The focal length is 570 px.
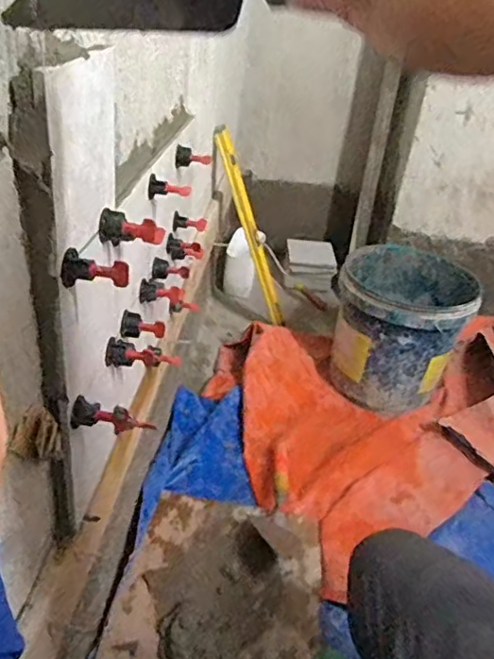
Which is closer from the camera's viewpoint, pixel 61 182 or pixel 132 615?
pixel 61 182

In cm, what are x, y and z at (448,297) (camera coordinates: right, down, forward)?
(49.9, -7.9, 146.2)

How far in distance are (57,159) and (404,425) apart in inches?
46.10

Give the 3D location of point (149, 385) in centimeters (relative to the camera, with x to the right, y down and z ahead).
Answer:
(-15.8, 9.1, 92.3)

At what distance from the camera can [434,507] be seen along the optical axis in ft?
3.871

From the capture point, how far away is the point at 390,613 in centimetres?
67.4

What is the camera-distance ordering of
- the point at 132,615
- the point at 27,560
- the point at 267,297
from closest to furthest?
the point at 27,560
the point at 132,615
the point at 267,297

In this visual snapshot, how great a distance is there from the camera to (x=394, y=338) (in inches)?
52.18

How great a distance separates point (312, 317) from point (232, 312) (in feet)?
0.787

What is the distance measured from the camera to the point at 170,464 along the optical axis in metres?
1.142

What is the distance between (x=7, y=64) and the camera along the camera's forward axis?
1.140ft

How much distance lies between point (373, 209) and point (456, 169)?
0.311 meters

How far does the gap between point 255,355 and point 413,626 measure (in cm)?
84.6

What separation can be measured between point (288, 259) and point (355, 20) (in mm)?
1726

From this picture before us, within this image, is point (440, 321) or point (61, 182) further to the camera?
point (440, 321)

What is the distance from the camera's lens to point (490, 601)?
646 millimetres

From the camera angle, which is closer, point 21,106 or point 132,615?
point 21,106

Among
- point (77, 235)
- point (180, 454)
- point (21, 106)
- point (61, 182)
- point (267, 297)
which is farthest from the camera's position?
point (267, 297)

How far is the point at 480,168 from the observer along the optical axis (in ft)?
5.105

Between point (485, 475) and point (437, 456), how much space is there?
0.329 ft

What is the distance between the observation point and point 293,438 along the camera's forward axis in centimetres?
127.2

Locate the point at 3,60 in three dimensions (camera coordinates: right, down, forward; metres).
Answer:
(-0.151, -0.167, 0.343)

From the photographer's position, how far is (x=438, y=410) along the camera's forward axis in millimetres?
1433
